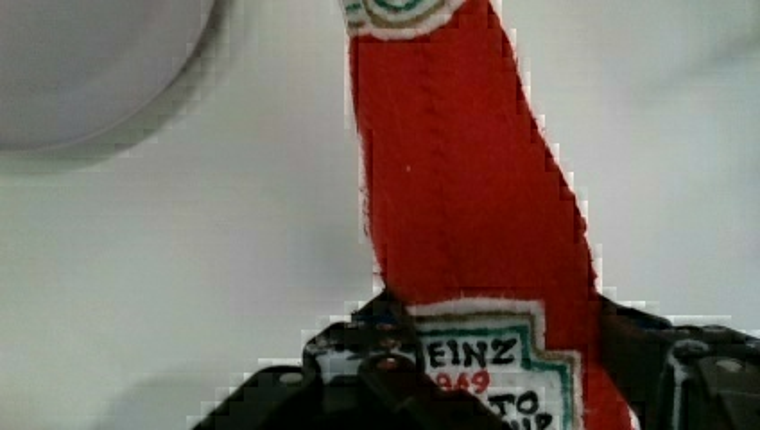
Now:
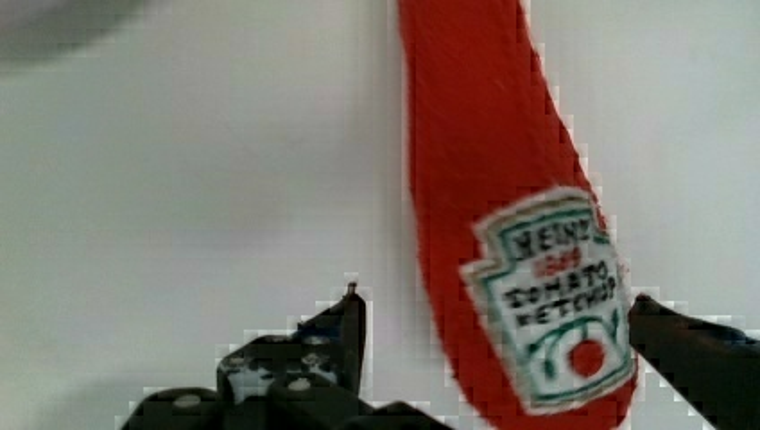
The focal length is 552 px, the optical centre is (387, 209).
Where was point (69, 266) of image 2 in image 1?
[222, 231]
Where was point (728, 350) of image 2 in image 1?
on the gripper
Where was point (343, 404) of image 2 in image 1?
on the gripper
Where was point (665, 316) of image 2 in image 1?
on the gripper
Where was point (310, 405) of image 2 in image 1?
on the gripper
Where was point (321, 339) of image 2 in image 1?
on the gripper
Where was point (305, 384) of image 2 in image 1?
on the gripper
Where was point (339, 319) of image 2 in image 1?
on the gripper
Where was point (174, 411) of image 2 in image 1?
on the gripper
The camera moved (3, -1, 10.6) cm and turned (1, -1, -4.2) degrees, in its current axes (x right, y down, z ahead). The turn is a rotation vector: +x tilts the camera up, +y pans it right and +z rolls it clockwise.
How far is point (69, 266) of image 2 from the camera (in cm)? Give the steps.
Match in image 1: (222, 231)
Lens distortion: small
Without the rotation = (222, 231) rotated by (-1, 1, 4.2) degrees = (231, 229)
Disparity in x = 231 - 69 = 162 px
Pixels from centre = 231 - 387 = -156 px
Depth = (focal length · move right - pixels from centre · move ahead) / disparity = (552 · 3 - (-156) · 10.6) / 162 = (1656 - (-1653.6)) / 162 = 3309.6 / 162 = 20.4 cm
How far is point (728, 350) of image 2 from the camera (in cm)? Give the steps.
Match in image 1: it moves with the camera, so can't triangulate
Depth by eye ≈ 12.4 cm
